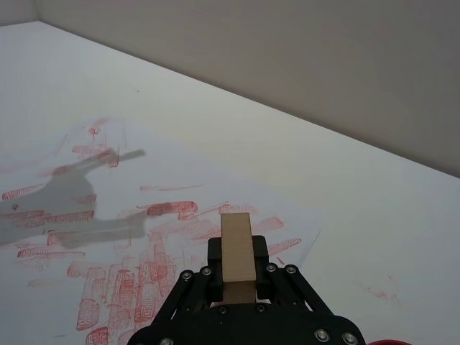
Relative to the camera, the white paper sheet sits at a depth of 22.4 cm.
